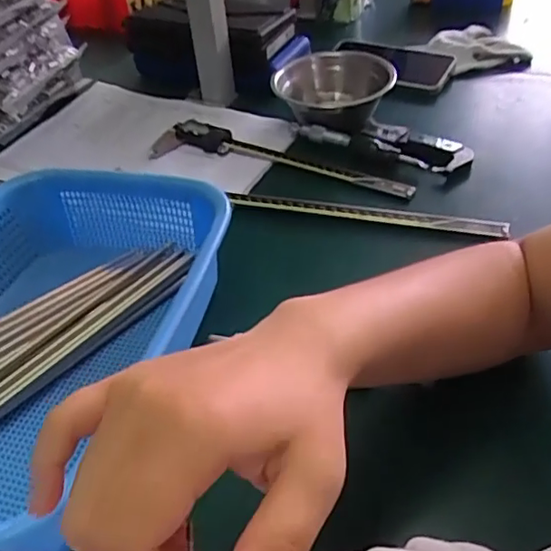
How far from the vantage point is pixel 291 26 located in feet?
2.25

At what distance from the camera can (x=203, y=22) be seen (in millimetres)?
575

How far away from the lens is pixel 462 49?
2.184 feet

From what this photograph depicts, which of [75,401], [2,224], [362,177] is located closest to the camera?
[75,401]

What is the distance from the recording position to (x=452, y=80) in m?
0.66

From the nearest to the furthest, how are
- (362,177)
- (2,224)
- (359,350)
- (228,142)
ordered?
(359,350) < (2,224) < (362,177) < (228,142)

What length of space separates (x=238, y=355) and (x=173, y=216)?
0.858ft

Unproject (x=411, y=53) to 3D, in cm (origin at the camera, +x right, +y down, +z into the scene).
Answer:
(16.1, -26.1, 68.0)

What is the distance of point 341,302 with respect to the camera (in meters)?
0.27

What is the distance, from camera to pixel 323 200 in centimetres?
51.2

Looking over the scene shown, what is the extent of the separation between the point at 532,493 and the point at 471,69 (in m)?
0.48

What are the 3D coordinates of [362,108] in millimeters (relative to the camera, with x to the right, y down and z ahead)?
(88, -168, 580)

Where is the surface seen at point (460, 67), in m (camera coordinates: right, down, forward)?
(0.212, -0.238, 0.659)

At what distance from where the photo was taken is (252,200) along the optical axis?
522 millimetres

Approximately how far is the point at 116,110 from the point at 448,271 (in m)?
0.51

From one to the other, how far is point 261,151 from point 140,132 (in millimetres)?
191

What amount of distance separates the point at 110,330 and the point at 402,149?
31.6 cm

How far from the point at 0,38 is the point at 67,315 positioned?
36.2cm

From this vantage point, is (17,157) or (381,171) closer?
(381,171)

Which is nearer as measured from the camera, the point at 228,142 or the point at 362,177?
the point at 362,177

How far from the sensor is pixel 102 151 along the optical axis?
678mm

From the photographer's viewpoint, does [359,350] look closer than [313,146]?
Yes

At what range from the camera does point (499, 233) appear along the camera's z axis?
46.5cm
